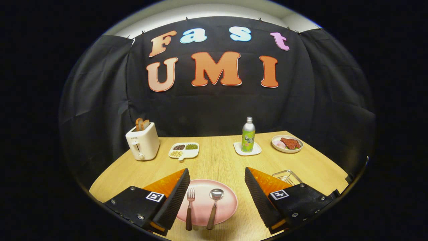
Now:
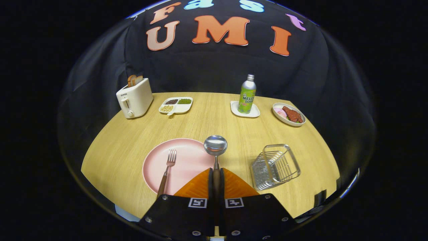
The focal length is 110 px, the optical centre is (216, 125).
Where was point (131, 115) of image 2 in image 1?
[141, 158]
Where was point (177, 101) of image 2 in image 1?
[184, 146]
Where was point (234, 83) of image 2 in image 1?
[234, 125]
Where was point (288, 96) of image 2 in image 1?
[283, 126]
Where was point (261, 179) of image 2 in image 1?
hidden
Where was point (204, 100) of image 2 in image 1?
[209, 144]
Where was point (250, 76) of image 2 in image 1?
[249, 119]
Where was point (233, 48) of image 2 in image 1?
[229, 88]
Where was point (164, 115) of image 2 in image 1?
[174, 160]
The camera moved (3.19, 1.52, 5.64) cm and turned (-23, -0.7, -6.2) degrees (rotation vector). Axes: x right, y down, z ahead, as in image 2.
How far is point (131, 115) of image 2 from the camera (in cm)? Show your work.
In image 1: (141, 158)
Lens distortion: too large to triangulate
Estimated depth ≈ 39.0 cm
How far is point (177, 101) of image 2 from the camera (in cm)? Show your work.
In image 1: (184, 146)
Lens distortion: too large to triangulate
Estimated depth ≈ 53.3 cm
